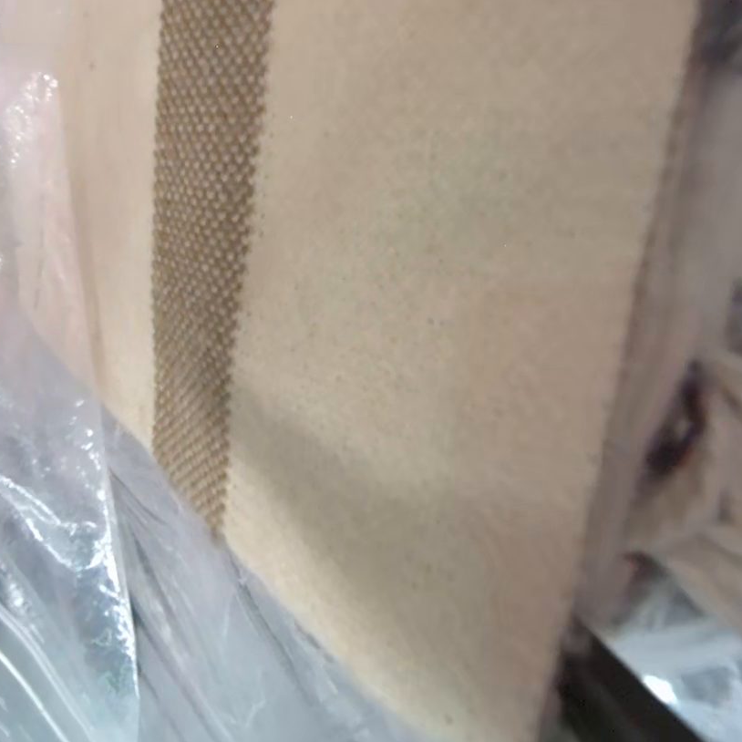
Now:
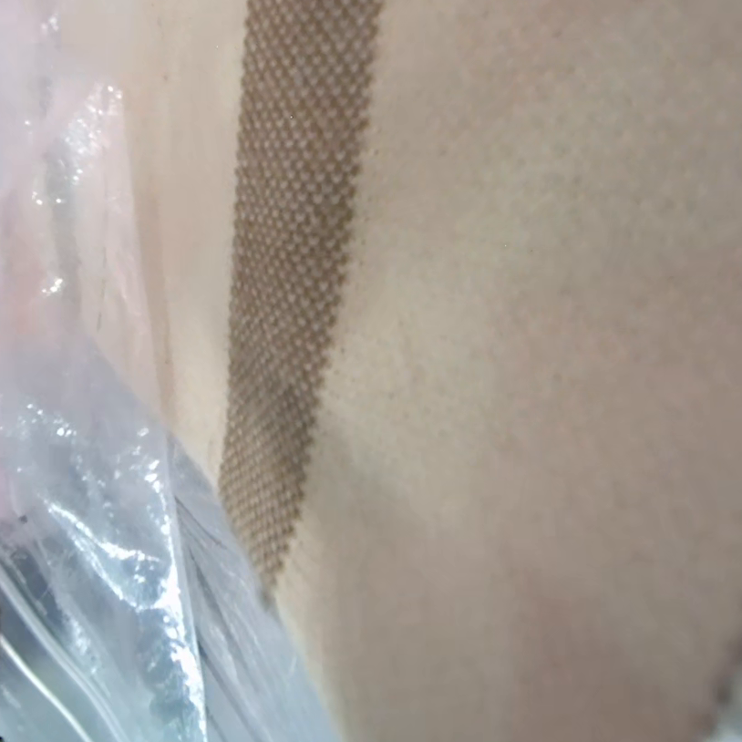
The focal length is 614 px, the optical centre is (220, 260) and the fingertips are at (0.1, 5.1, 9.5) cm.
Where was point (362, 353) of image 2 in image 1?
[265, 314]
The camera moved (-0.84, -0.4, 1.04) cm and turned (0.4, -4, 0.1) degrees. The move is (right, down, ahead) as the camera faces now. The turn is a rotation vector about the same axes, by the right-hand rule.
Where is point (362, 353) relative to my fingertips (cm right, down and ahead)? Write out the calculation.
Same point in image 1: (265, 314)
Lens distortion: small
Corrected for the turn = (265, 314) rotated by (-0.4, 4, -0.1) degrees = (309, 319)
Disparity in x = 309 - 362 = -53 px
Pixels from centre = 309 - 220 = 89 px
Depth = (focal length * move right - pixels from centre * move ahead) / disparity = (614 * (-0.84) - 89 * 1.04) / (-53) = (-515.76 - 92.56) / (-53) = -608.32 / (-53) = 11.5 cm
Right of the camera: about 2.6 cm
Down from the camera: about 1.6 cm
Offset = (right, down, depth) - fingertips = (2.6, 1.6, 11.5) - (0.1, 5.1, 9.5) = (2.5, -3.5, 2.0) cm
Between the fingers? no
